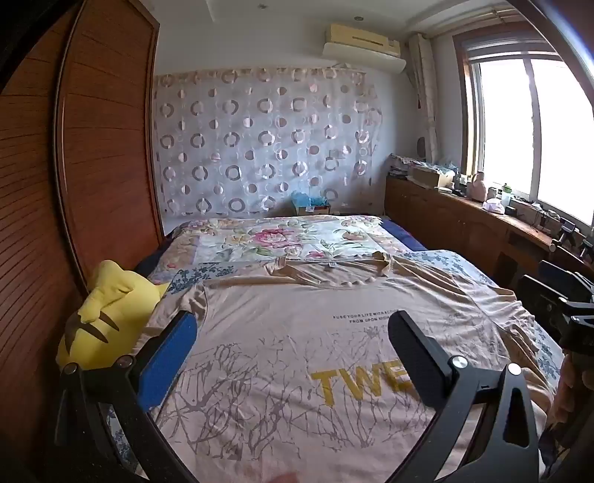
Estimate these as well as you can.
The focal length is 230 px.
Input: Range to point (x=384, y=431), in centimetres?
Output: 15.5 cm
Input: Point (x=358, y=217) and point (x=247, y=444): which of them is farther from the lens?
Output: point (x=358, y=217)
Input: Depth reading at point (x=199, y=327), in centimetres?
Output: 28.8 cm
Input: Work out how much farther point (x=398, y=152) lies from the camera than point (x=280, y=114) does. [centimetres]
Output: 27.8 cm
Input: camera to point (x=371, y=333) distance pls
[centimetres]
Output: 28.2 cm
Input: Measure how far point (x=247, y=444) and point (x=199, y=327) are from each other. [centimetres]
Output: 17.8 cm
